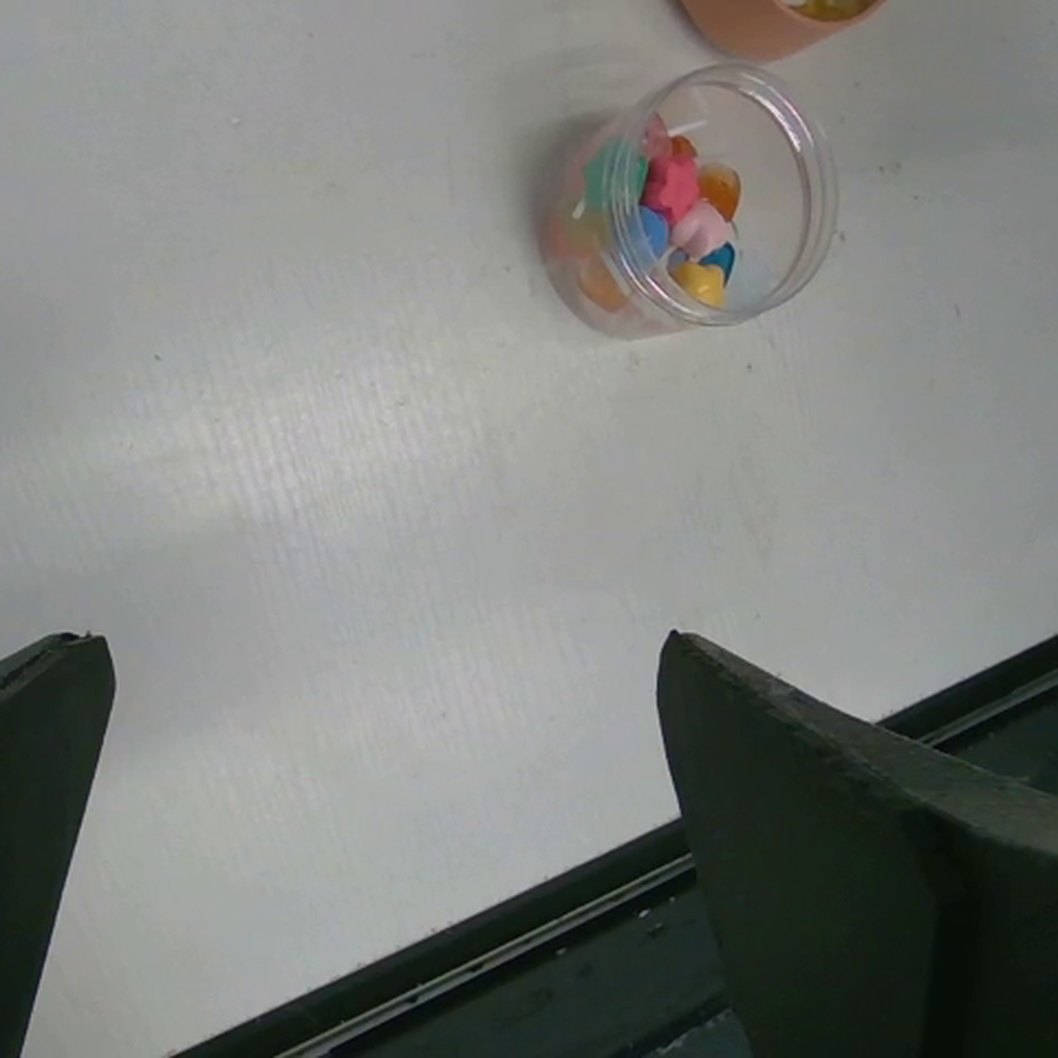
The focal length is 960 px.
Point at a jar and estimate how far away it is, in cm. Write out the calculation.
Position in the image: (721, 120)
Endpoints: (549, 275), (827, 146)
Size in the image = √((827 − 549)² + (275 − 146)²) = 306 px
True size ≈ 10.4 cm
Depth = focal length × true size / size in the image = 960 × 10.4 / 306 = 32.6 cm
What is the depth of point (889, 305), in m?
0.414
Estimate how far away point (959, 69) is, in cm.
41.6
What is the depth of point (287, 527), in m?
0.340
